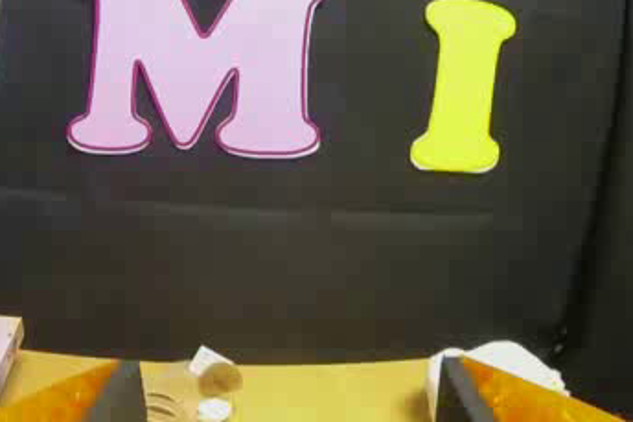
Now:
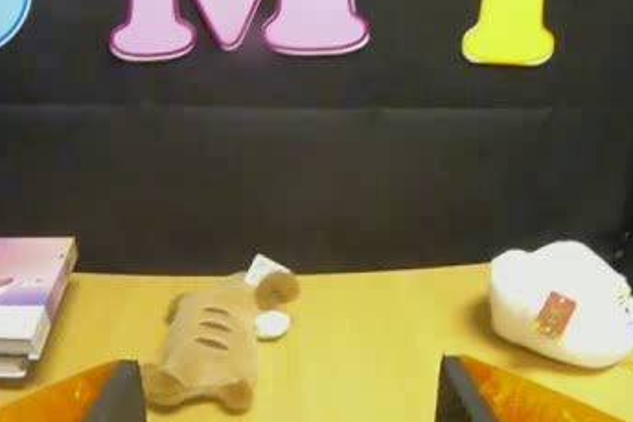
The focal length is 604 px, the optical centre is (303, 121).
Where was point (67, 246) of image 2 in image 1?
[14, 325]
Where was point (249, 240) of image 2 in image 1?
[194, 331]
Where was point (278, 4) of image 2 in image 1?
[234, 107]
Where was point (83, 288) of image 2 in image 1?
[30, 365]
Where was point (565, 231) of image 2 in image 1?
[503, 331]
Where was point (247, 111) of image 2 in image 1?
[198, 207]
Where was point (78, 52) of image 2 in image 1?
[35, 139]
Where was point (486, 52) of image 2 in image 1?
[433, 160]
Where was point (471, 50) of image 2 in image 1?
[419, 158]
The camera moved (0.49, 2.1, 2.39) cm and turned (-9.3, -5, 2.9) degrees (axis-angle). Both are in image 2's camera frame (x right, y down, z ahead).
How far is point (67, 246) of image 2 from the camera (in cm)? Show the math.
Match in image 1: (14, 325)
Lens distortion: too large to triangulate
Depth ≈ 70.3 cm
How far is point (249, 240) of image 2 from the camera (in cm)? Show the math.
Match in image 1: (194, 331)
Lens distortion: too large to triangulate
Depth ≈ 89.4 cm
